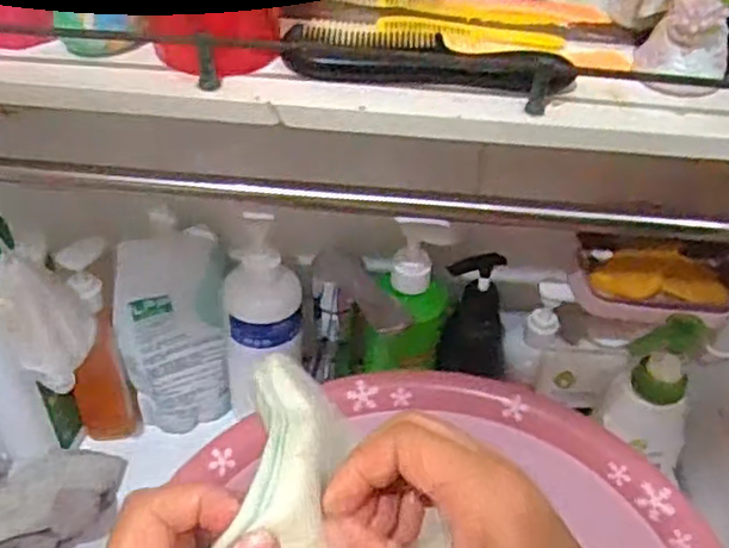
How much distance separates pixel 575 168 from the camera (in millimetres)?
613

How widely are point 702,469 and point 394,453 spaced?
0.520 m

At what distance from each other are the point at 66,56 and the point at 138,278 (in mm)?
209

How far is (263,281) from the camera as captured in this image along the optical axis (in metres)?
0.632

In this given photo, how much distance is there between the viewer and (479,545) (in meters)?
0.266

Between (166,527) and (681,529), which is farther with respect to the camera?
(681,529)

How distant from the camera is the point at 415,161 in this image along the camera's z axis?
2.059ft

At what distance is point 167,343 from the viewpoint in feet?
2.189

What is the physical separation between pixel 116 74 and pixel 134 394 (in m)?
0.340

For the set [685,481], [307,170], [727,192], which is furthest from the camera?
[685,481]

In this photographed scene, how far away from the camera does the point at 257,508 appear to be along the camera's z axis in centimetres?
27.8

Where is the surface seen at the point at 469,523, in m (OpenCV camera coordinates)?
(0.036, 0.086, 0.267)

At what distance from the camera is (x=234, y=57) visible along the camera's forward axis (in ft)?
1.533

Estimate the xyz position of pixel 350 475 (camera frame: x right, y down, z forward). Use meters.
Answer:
(-0.005, 0.078, 0.300)

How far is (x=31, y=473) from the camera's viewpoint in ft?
2.078

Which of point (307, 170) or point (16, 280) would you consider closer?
point (16, 280)

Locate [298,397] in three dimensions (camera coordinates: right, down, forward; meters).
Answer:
(-0.031, 0.057, 0.358)

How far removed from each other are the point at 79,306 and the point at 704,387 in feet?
1.743

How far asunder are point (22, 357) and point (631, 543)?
1.419 feet

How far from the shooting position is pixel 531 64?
466mm

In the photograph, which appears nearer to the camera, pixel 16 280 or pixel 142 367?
pixel 16 280

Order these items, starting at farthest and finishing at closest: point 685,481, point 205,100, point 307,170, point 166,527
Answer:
1. point 685,481
2. point 307,170
3. point 205,100
4. point 166,527

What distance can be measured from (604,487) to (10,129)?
0.515 meters
